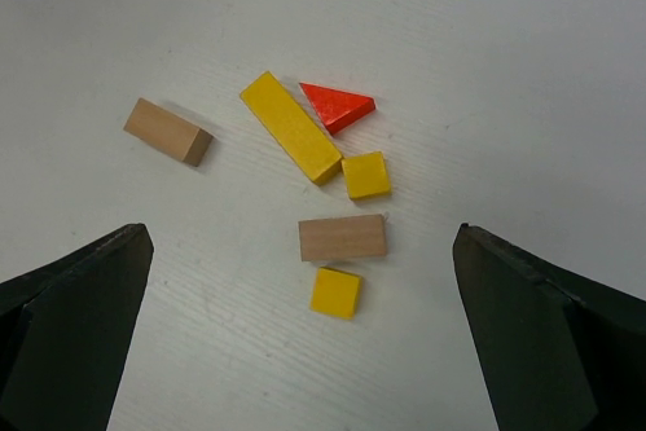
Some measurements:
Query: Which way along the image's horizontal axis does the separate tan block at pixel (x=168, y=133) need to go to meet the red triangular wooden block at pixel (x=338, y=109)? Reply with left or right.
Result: right
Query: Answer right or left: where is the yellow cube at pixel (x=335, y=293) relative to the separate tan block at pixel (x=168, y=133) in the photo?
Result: right
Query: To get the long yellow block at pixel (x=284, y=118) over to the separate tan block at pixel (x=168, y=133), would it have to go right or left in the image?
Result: left
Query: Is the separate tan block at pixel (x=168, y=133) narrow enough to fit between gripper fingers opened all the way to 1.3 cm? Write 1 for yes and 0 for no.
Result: 0
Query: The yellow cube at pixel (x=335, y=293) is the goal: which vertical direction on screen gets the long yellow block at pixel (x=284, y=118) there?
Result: down
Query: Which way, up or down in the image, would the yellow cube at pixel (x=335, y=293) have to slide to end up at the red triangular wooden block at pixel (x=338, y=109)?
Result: up
